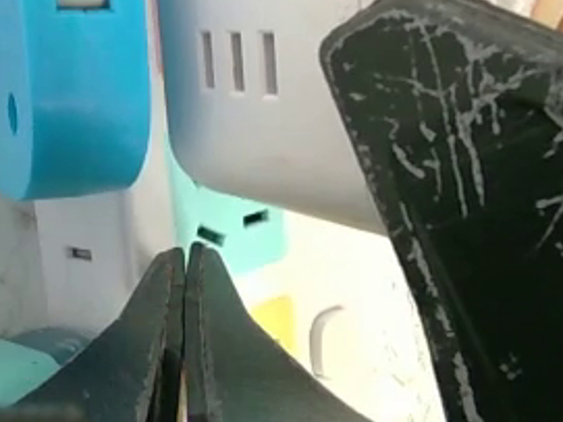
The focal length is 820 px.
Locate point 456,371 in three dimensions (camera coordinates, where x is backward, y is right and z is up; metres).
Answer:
(-0.080, 0.016, -0.015)

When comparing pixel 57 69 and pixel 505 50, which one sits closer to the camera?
pixel 505 50

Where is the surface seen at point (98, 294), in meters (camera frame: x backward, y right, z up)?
(-0.153, -0.035, -0.016)

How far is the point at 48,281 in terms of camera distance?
16.4 centimetres

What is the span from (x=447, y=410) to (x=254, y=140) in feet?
0.14

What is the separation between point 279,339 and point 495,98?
12.0 centimetres

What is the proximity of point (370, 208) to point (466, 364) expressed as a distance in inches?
1.04

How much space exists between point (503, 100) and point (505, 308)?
0.02m

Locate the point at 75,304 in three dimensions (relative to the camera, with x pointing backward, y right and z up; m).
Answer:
(-0.159, -0.041, -0.018)

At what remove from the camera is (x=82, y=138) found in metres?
0.10

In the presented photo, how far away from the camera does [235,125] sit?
109mm

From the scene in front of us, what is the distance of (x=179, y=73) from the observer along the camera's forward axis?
116 millimetres

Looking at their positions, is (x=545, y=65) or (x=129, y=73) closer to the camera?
(x=545, y=65)

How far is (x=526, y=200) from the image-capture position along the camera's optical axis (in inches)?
2.81

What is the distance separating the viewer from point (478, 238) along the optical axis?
7.6 centimetres

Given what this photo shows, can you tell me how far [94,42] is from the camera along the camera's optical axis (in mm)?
100

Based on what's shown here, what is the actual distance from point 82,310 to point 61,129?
2.57 inches

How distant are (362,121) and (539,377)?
0.03 m

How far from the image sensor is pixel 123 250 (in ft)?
0.48

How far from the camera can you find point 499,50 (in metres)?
0.07

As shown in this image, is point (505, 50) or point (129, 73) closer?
point (505, 50)
